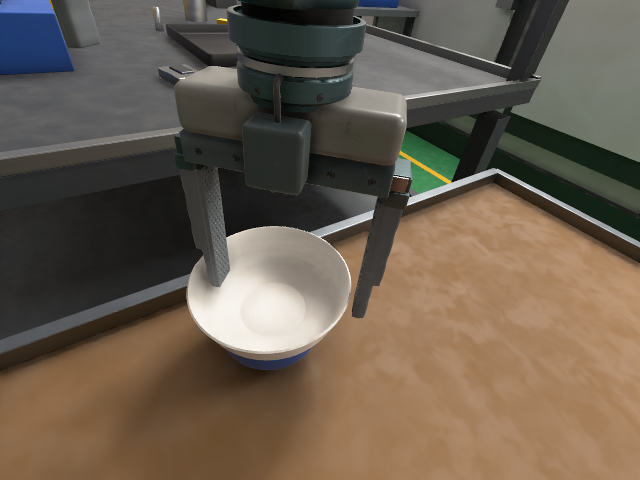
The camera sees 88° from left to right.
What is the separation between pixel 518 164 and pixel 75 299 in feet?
8.044

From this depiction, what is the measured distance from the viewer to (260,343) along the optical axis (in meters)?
0.286

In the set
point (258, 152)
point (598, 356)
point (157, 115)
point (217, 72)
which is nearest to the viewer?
point (258, 152)

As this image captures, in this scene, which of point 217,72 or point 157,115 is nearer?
point 217,72

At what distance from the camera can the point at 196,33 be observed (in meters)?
0.933

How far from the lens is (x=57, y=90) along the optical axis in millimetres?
535

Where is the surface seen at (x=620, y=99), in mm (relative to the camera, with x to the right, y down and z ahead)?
(1489, -696, 1645)

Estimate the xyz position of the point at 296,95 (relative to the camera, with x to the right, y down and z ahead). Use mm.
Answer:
(-12, -71, 163)

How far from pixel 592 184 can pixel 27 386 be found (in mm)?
2516

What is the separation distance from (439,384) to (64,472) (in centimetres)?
31.5

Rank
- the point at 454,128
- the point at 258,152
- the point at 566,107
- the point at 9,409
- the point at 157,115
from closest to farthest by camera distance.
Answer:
the point at 258,152
the point at 9,409
the point at 157,115
the point at 566,107
the point at 454,128

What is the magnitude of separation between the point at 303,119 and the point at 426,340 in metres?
0.280

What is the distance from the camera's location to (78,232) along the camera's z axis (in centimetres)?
100.7

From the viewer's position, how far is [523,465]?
27.5 cm

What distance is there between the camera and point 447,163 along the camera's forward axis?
2472 millimetres

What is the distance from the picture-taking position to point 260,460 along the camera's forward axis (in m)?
0.261

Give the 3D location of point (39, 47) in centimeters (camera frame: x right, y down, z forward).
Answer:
(-48.0, -32.9, 56.8)

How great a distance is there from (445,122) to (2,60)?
2.629 m

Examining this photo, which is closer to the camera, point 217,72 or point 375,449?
point 217,72

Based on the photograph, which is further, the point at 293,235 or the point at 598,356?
the point at 598,356

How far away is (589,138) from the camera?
1795 millimetres

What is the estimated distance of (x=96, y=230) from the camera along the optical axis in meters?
1.021

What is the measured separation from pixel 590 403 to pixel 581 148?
2.069 meters
